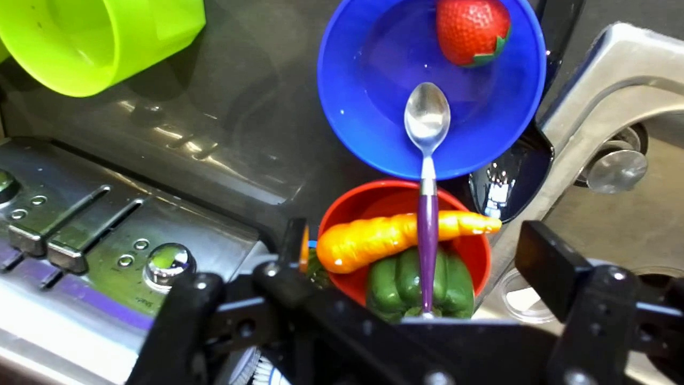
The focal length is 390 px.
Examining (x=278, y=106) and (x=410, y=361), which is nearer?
(x=410, y=361)

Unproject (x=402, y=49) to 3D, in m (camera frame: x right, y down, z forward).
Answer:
(0.043, -0.103, 0.282)

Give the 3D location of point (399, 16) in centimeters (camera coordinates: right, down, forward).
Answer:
(3.9, -12.1, 26.9)

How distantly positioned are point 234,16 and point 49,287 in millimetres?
244

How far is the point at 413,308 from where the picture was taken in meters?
0.293

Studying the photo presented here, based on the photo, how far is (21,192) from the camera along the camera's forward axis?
331 millimetres

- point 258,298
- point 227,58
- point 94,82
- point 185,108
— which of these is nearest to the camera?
point 258,298

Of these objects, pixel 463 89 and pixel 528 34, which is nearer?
pixel 528 34

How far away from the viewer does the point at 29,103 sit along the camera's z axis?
1.313 ft

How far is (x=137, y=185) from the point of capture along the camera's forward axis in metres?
0.375

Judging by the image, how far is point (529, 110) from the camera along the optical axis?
0.803ft

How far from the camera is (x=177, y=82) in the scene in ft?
1.125

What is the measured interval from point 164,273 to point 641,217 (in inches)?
19.52

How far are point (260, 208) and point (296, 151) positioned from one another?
3.12 inches

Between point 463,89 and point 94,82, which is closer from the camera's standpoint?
point 94,82

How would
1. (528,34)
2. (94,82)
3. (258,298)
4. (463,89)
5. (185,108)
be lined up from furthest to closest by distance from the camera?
(185,108) > (463,89) > (94,82) > (528,34) > (258,298)

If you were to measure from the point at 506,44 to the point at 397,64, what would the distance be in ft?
0.250

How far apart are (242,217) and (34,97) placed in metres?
0.241

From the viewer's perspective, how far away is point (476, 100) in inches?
11.22

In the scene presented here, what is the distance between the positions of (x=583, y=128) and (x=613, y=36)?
6.2cm

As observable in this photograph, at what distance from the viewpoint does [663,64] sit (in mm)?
254

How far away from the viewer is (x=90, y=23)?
0.281 meters

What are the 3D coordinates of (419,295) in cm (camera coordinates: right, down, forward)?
(5.4, 7.3, 27.8)
